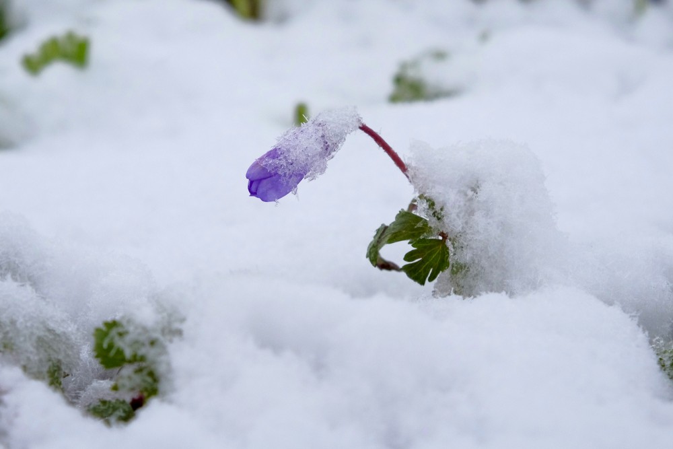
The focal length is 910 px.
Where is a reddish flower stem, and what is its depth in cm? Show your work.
Position in the image: (386, 149)
Edges: (363, 123), (410, 180)
Apparent size = sqrt((410 - 363)^2 + (180 - 123)^2) = 74 px
Actual size ≈ 1.4 cm
Distance from the camera = focal length * actual size / apparent size = 910 * 1.4 / 74 = 17.2 cm
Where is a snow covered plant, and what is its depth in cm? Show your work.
Position in the image: (447, 207)
Edges: (272, 148), (555, 248)
Apparent size = sqrt((555 - 272)^2 + (248 - 148)^2) = 300 px
Actual size ≈ 5.6 cm
Distance from the camera = focal length * actual size / apparent size = 910 * 5.6 / 300 = 17.0 cm
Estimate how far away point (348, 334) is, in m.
0.141
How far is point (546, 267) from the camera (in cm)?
16.8
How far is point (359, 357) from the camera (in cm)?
13.9
